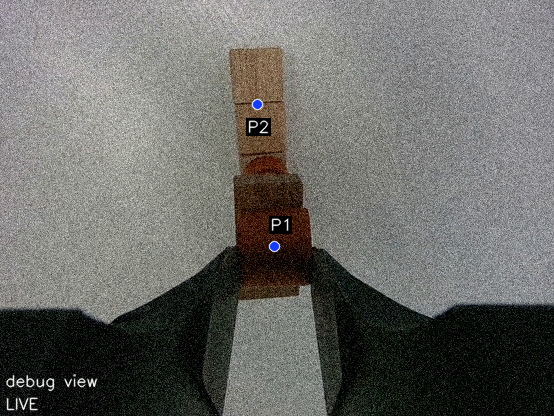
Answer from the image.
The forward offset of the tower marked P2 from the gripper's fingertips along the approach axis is 3.7 inches.
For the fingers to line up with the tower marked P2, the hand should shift 0.4 inches left.
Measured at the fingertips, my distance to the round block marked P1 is 0.6 inches.
